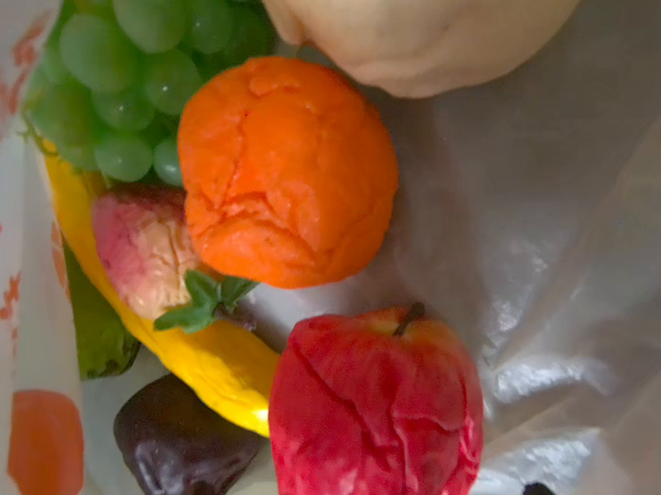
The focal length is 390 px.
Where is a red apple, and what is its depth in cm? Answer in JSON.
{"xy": [377, 389], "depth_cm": 10.0}
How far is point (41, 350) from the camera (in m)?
0.145
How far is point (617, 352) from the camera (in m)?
0.123
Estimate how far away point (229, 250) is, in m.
0.116
